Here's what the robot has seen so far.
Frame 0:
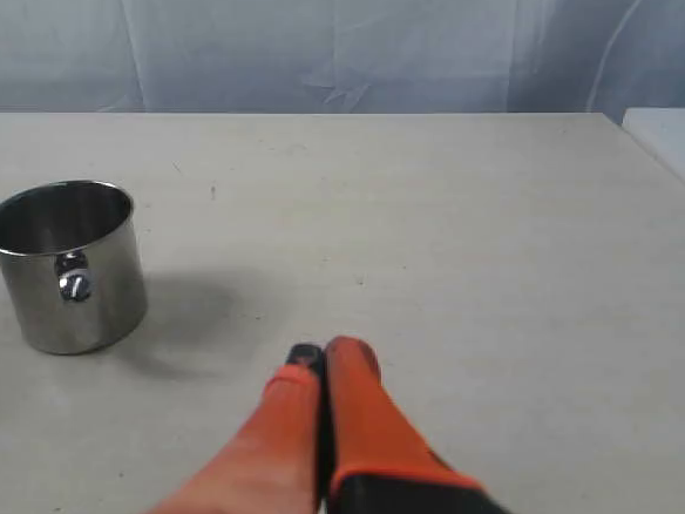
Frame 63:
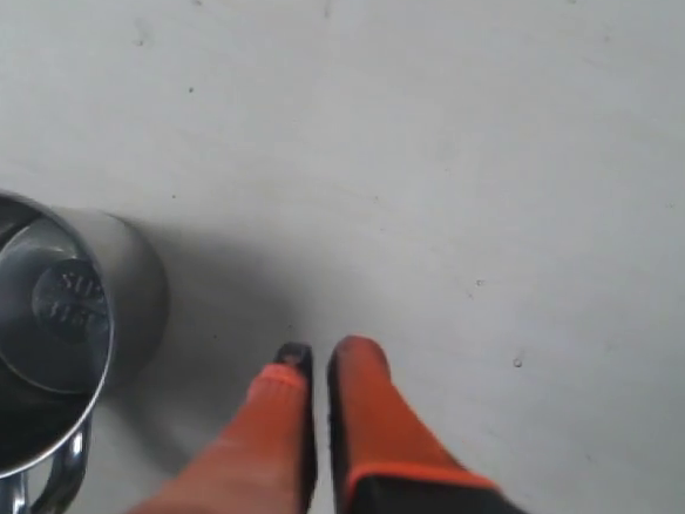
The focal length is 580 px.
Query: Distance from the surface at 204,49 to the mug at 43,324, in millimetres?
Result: 133
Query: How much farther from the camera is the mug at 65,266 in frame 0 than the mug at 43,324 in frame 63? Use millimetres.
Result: 76
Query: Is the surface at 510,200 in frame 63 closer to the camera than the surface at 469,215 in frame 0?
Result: yep
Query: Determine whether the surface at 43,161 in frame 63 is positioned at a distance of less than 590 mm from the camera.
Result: yep
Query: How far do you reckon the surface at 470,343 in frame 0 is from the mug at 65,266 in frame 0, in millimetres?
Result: 247
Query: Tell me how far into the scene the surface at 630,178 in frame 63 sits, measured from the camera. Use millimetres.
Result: 250
